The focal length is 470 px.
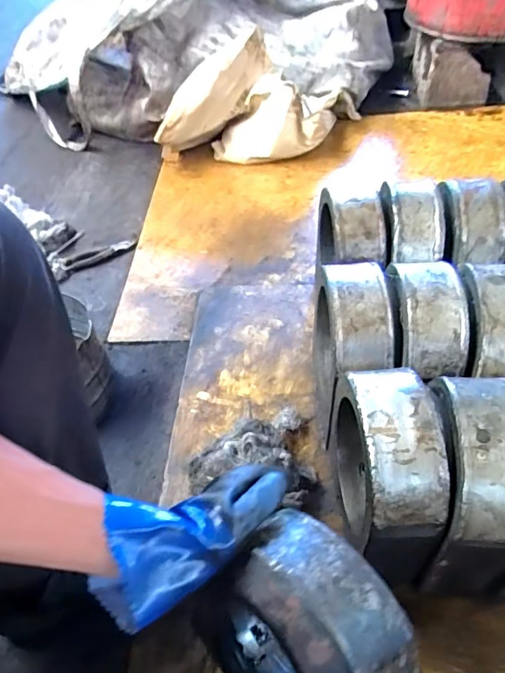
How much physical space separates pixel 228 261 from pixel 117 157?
0.838 meters

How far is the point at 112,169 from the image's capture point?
174.5cm

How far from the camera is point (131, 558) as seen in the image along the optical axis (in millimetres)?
352

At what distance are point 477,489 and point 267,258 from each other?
33.85 inches

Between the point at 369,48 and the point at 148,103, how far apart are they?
816 mm

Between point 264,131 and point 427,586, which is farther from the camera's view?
point 264,131

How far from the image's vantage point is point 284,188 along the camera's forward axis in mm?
1515

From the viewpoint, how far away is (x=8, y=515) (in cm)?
32.3

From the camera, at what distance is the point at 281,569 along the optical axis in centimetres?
37.3

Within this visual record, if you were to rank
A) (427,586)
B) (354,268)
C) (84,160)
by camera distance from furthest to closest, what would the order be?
(84,160), (354,268), (427,586)

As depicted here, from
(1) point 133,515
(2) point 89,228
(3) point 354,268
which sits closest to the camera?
(1) point 133,515

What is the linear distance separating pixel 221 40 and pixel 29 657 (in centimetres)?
178.2

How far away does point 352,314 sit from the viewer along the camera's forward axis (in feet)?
2.157

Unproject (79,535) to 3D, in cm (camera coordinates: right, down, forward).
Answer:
(-14.0, 16.1, 34.7)

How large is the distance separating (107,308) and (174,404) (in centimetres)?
37.4

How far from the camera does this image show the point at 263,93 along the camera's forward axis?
155.7cm

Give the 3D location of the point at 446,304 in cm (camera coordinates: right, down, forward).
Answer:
(25.8, -3.1, 65.2)

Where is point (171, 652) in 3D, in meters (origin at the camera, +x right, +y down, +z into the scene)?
(-0.109, 0.422, 0.544)

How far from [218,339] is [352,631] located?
28.33 inches

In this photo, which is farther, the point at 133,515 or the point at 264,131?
the point at 264,131

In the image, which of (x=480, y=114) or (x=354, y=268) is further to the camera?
(x=480, y=114)

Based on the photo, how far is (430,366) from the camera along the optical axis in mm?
642

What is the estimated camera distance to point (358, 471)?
659 mm
